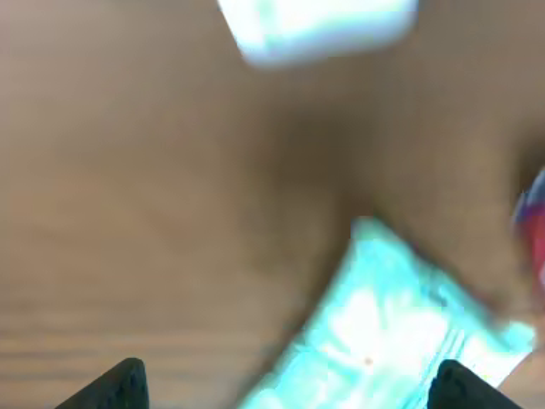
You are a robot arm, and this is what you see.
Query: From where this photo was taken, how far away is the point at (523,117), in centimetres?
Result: 20.3 cm
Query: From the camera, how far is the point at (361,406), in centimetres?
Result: 16.1 cm
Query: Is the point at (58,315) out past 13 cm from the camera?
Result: Yes
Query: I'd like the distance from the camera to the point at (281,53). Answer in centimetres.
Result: 22.2 cm
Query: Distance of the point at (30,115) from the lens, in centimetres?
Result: 23.2 cm
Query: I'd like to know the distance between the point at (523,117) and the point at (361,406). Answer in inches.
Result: 5.6 in
